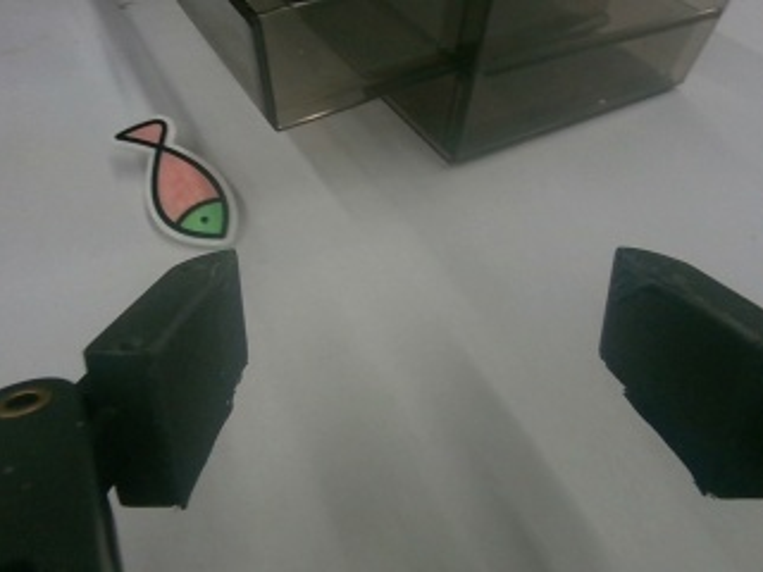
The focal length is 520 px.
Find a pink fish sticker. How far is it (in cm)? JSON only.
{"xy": [189, 201], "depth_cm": 15.9}
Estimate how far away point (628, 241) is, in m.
0.175
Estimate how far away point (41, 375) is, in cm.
12.6
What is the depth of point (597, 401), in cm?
13.5
